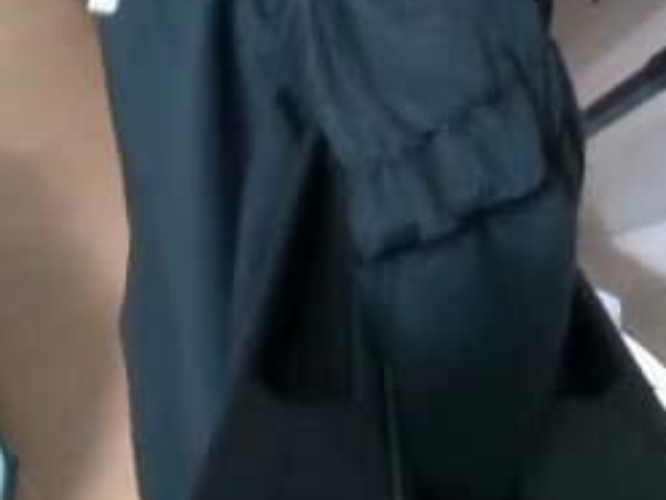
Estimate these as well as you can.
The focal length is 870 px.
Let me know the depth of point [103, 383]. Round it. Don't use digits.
One hundred twenty centimetres.
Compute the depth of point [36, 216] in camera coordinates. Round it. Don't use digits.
One hundred twenty-one centimetres.
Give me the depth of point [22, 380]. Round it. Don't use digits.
One hundred seventeen centimetres.
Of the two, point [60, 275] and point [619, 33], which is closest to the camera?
Point [619, 33].
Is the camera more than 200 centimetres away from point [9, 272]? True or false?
False.
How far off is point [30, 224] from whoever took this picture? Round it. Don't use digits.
One hundred twenty-one centimetres.
